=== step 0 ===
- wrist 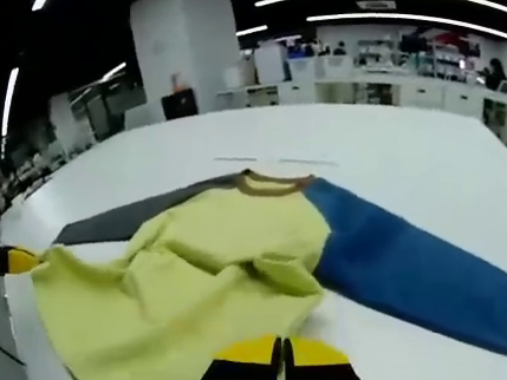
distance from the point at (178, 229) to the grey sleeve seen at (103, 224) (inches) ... 8.7
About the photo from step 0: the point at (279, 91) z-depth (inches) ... 92.6
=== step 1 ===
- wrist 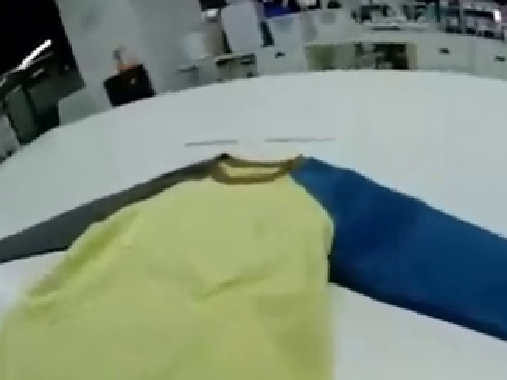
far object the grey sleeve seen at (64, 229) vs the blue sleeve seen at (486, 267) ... grey sleeve
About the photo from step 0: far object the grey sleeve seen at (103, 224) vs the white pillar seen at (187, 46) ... white pillar
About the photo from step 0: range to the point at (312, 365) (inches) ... 2.8
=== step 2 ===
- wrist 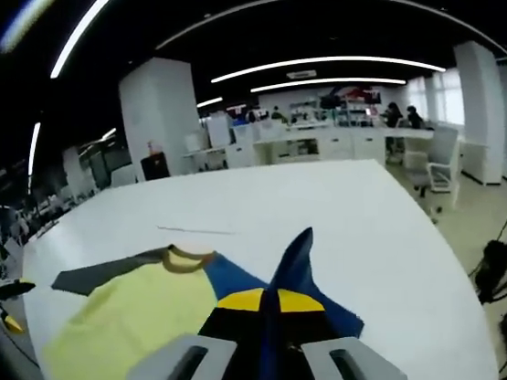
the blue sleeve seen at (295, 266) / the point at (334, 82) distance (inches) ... 247.6
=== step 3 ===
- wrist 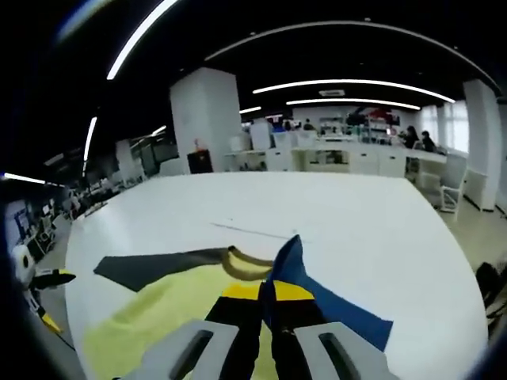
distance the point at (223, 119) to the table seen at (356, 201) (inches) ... 115.5
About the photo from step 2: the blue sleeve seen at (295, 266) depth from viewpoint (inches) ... 5.3
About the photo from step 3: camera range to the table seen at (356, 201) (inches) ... 19.9
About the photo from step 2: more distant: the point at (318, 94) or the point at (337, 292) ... point at (318, 94)
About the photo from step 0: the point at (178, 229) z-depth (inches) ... 12.9
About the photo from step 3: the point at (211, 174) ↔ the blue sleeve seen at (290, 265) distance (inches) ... 46.0
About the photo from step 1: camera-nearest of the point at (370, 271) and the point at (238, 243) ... point at (370, 271)
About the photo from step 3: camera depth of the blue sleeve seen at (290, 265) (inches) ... 5.7
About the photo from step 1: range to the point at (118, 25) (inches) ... 100.8
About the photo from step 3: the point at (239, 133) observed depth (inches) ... 126.3
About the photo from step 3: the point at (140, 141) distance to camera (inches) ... 165.8
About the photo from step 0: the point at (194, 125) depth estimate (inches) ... 42.6
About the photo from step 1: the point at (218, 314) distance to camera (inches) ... 9.2
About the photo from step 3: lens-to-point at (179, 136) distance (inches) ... 110.3
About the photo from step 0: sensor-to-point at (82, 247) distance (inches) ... 14.7
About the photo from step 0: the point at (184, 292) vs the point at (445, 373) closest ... point at (445, 373)
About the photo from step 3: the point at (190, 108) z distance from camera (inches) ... 97.1
